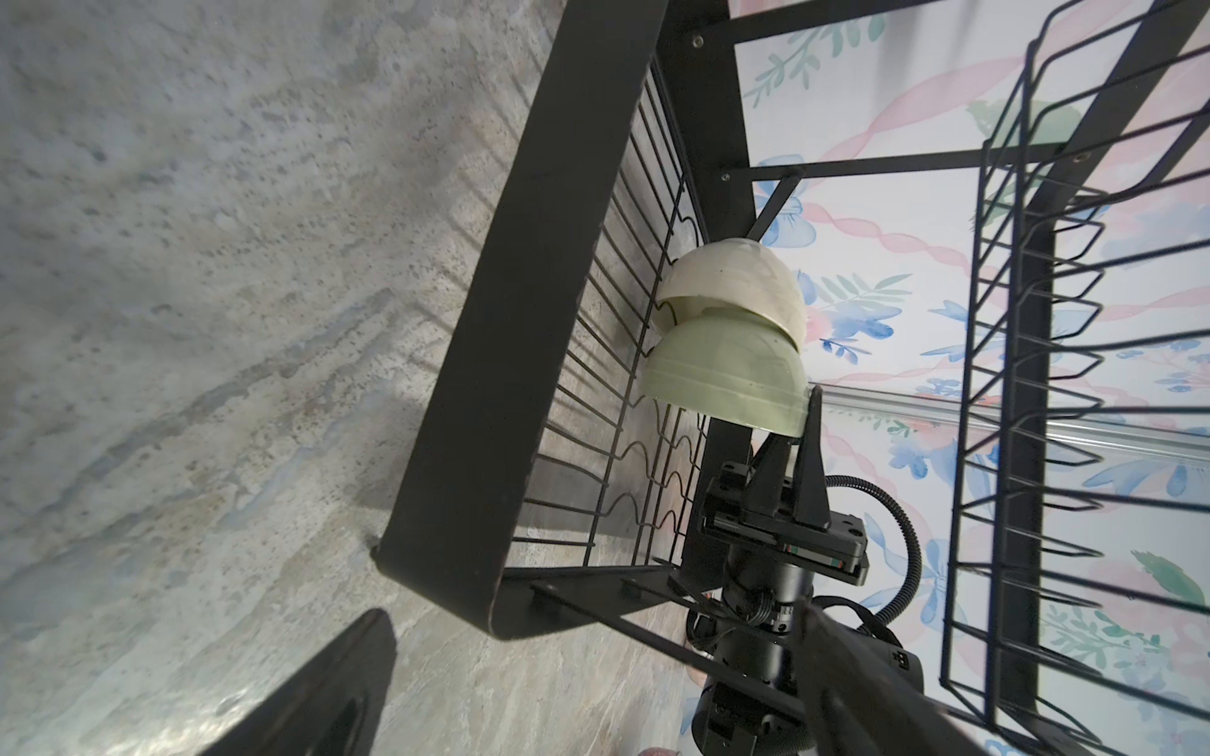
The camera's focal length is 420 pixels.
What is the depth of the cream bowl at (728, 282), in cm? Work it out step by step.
Real size ≈ 9.2 cm
Opposite edges: (663, 278), (803, 299)
Apparent size = √((803 - 663)² + (299 - 278)²) = 142 px
Distance from the camera = focal length · real size / apparent size = 420 · 9.2 / 142 = 27.2 cm
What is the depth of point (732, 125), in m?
0.270
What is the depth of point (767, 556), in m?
0.276
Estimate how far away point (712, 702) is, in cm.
30.6
